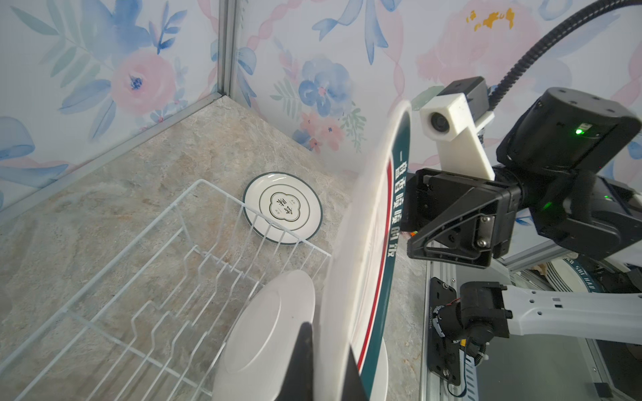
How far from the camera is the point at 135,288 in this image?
33.9 centimetres

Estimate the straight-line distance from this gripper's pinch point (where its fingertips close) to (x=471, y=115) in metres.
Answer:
0.204

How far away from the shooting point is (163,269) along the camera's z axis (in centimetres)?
36.5

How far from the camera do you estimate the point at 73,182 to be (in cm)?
38.8

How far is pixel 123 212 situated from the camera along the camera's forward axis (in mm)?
388

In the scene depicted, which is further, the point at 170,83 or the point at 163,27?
the point at 170,83

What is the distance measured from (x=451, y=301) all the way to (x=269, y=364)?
486 millimetres

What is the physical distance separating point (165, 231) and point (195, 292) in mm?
118

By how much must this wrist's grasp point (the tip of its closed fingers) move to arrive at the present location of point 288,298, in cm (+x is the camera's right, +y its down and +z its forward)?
(-3.3, 5.7, 18.5)

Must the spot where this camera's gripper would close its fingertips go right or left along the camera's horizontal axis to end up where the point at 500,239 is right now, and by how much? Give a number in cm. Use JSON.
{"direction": "right", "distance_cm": 16.6}

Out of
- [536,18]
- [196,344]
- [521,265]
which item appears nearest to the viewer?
[196,344]

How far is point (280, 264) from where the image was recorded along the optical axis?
0.440 meters

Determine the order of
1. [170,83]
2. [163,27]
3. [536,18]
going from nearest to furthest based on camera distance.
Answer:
[536,18], [163,27], [170,83]

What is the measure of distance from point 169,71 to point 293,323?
1.830ft

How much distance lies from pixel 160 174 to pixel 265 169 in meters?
0.215

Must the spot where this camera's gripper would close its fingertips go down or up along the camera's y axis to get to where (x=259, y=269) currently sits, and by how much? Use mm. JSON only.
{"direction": "down", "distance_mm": 62}

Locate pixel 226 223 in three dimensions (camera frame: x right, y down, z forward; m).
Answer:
(-0.178, 0.032, 0.445)

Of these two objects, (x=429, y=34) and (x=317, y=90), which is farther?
(x=317, y=90)

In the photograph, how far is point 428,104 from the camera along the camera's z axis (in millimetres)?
202

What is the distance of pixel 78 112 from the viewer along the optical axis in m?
0.376

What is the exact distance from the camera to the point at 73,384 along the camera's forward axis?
0.268 m

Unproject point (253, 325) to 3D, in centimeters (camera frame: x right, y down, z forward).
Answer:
(-7.8, 14.0, 28.1)

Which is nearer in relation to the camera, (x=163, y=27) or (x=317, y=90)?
(x=163, y=27)

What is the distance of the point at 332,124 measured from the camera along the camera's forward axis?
2.100ft

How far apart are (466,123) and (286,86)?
0.541 meters

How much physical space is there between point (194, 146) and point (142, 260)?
0.259 m

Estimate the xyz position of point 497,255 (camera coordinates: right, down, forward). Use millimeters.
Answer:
(169, 44, 209)
